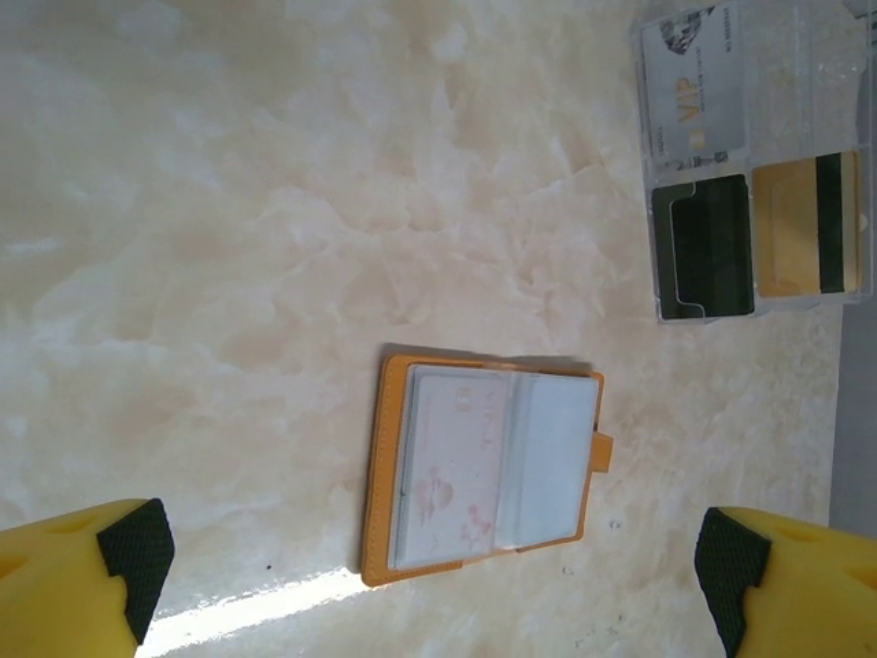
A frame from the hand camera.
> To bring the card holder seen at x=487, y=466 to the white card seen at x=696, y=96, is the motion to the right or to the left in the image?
right
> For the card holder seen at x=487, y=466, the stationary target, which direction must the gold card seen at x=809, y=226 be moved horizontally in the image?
left
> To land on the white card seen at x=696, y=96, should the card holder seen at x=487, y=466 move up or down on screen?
up
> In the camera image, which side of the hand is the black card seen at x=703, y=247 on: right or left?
right
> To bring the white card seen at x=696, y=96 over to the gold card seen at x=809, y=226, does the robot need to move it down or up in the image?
down
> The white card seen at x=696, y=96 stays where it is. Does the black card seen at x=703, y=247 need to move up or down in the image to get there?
up
